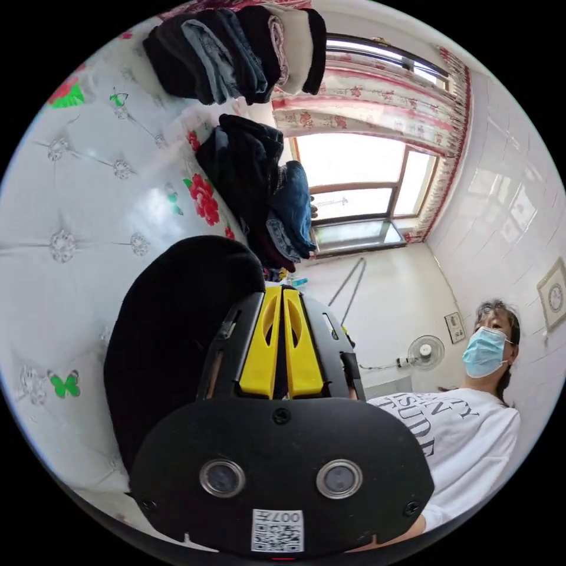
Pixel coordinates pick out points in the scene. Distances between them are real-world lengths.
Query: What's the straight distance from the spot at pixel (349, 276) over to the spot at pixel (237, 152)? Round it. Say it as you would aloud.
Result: two hundred thirty-one centimetres
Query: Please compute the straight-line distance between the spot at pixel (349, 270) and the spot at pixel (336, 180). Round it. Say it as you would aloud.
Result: one hundred thirty-four centimetres
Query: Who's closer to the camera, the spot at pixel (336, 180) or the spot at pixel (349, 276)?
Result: the spot at pixel (336, 180)
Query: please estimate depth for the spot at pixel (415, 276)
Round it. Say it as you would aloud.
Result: two hundred seventeen centimetres
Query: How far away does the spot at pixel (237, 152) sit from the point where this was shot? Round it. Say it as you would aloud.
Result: thirty-eight centimetres
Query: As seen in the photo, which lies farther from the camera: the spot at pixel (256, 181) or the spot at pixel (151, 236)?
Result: the spot at pixel (256, 181)
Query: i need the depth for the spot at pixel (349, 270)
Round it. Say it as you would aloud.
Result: two hundred forty-three centimetres
